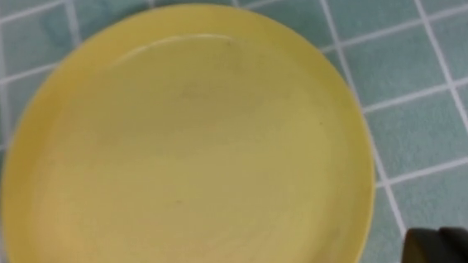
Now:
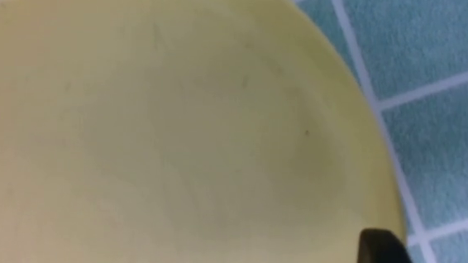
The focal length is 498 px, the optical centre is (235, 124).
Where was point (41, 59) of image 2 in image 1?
[158, 69]
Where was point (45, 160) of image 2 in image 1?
[157, 129]
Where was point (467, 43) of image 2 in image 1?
[417, 68]
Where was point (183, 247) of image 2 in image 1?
[241, 184]
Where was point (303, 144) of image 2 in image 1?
[318, 123]
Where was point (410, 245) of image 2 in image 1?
[382, 186]
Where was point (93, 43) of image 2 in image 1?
[190, 60]
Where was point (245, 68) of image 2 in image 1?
[283, 77]
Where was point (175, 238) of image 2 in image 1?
[236, 178]
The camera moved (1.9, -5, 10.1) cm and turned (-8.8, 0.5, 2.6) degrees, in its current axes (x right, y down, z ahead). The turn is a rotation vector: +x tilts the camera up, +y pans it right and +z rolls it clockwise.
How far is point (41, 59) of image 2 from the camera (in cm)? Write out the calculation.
In image 1: (158, 69)
Lens distortion: small
Without the rotation = (158, 69) rotated by (8.8, -0.5, -2.6) degrees = (147, -7)
Parallax in x = 147 - 41 = 106 px
Pixels from centre = 147 - 235 = -88 px
Depth = (focal length * move right - pixels from centre * move ahead) / parallax = (498 * 1.9 - (-88) * 10.1) / 106 = (946.2 - (-888.8)) / 106 = 1835 / 106 = 17.3 cm
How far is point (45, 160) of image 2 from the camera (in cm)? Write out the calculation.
In image 1: (157, 129)
Lens distortion: small
Without the rotation = (157, 129) rotated by (8.8, -0.5, -2.6) degrees = (150, 56)
Parallax in x = 150 - 45 = 105 px
Pixels from centre = 150 - 235 = -85 px
Depth = (focal length * move right - pixels from centre * move ahead) / parallax = (498 * 1.9 - (-85) * 10.1) / 105 = (946.2 - (-858.5)) / 105 = 1804.7 / 105 = 17.2 cm
